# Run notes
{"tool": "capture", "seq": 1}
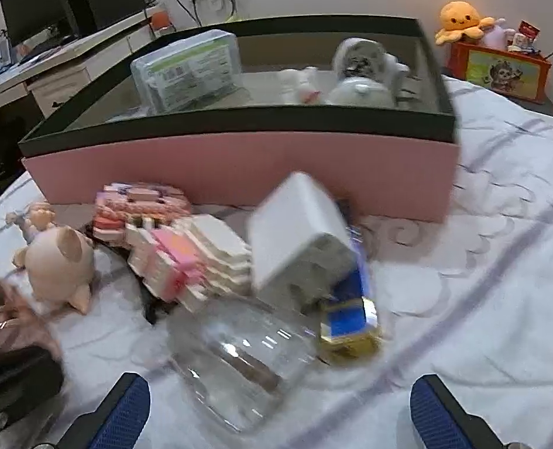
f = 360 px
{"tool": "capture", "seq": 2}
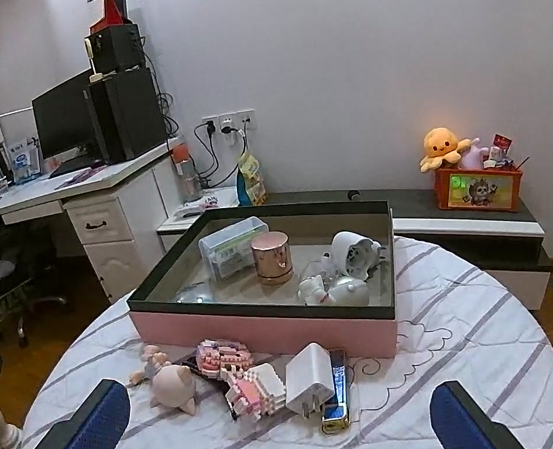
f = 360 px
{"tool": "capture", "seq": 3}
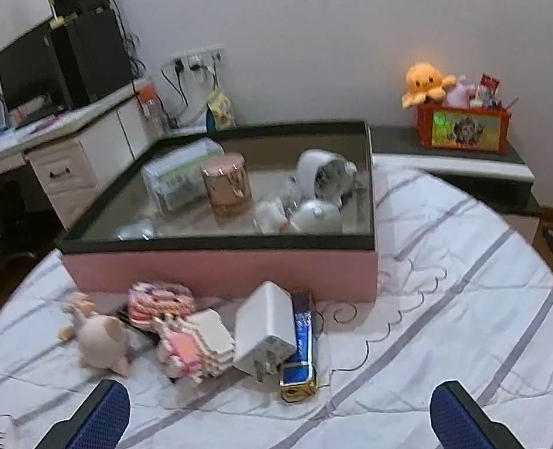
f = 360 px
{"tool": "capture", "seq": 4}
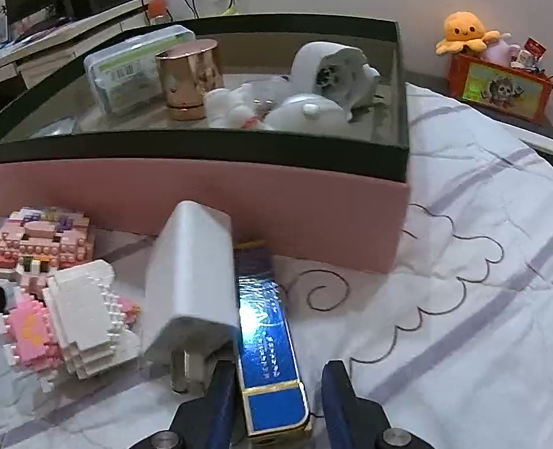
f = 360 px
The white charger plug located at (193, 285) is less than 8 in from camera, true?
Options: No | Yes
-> Yes
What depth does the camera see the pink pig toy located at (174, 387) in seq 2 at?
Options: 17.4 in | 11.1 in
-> 11.1 in
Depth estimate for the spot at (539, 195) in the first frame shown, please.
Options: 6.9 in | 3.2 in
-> 6.9 in
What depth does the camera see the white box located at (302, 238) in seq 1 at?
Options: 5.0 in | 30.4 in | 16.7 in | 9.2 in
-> 5.0 in
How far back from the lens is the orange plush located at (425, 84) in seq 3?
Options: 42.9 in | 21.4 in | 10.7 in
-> 42.9 in
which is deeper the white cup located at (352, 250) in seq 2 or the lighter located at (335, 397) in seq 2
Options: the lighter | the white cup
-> the white cup
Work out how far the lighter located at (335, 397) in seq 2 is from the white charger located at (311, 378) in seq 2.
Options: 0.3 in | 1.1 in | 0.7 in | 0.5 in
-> 1.1 in
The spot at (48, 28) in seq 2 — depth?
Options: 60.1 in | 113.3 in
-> 60.1 in
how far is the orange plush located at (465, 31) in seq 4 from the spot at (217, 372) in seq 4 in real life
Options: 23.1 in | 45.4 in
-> 45.4 in
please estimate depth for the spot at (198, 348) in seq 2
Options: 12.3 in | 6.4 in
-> 12.3 in
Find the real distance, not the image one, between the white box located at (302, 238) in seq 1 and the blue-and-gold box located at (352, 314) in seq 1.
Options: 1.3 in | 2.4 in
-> 1.3 in
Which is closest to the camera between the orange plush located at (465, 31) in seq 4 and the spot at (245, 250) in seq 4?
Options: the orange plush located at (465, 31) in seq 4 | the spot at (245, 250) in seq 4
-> the spot at (245, 250) in seq 4
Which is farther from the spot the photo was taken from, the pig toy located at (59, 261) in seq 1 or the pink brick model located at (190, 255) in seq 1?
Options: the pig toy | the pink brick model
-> the pig toy
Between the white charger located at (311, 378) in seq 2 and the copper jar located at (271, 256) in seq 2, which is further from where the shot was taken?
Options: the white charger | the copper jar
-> the copper jar
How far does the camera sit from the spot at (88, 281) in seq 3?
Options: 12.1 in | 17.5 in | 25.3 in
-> 12.1 in
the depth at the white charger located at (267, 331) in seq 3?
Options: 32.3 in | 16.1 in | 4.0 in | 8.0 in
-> 8.0 in
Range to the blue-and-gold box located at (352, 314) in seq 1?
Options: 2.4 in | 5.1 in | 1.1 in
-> 5.1 in
